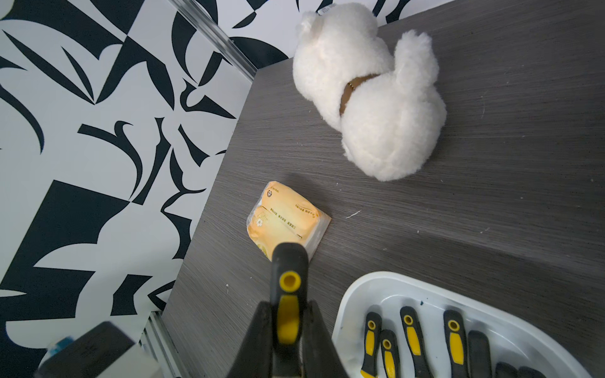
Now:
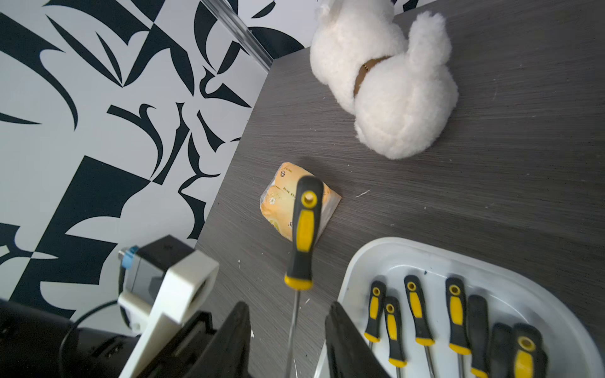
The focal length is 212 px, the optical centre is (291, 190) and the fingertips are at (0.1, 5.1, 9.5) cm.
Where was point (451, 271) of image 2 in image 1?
[448, 303]
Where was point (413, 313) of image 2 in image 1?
[411, 349]
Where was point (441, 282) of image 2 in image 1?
[438, 314]
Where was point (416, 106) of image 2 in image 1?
[405, 130]
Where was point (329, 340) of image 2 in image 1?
out of view
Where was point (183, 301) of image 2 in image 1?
out of view
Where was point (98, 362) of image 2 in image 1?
out of view
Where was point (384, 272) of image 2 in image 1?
[378, 302]
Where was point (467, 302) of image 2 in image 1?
[467, 339]
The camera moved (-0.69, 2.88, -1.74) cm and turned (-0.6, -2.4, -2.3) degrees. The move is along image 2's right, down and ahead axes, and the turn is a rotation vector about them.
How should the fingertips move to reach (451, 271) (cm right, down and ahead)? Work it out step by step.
Same point in image 1: (448, 303)
Lens distortion: small
Without the rotation = (448, 303) rotated by (0.6, 2.4, 2.3) degrees = (456, 310)
Disparity in y = 310 - 271 = 39 px
Pixels from centre = 310 - 190 = 120 px
Depth = (focal length * move down - pixels from centre * move ahead) / disparity = (212 * 2.88 - 120 * (-1.74)) / 39 = (610.56 - (-208.8)) / 39 = 819.36 / 39 = 21.0 cm
Right of the camera: about 15.9 cm
Down from the camera: about 7.5 cm
Offset = (right, down, depth) - fingertips = (15.9, 7.5, 21.0) - (0.1, 5.1, 9.5) = (15.8, 2.4, 11.5) cm
Would the fingertips close on that exact spot? no
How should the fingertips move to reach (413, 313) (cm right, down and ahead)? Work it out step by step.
Same point in image 1: (411, 349)
Lens distortion: small
Without the rotation = (411, 349) rotated by (0.6, 2.4, 2.3) degrees = (415, 354)
Disparity in y = 354 - 313 = 41 px
Pixels from centre = 354 - 190 = 164 px
Depth = (focal length * move down - pixels from centre * move ahead) / disparity = (212 * 2.88 - 164 * (-1.74)) / 41 = (610.56 - (-285.36)) / 41 = 895.92 / 41 = 21.9 cm
Right of the camera: about 12.7 cm
Down from the camera: about 11.9 cm
Offset = (right, down, depth) - fingertips = (12.7, 11.9, 21.9) - (0.1, 5.1, 9.5) = (12.6, 6.8, 12.4) cm
Would the fingertips close on that exact spot? no
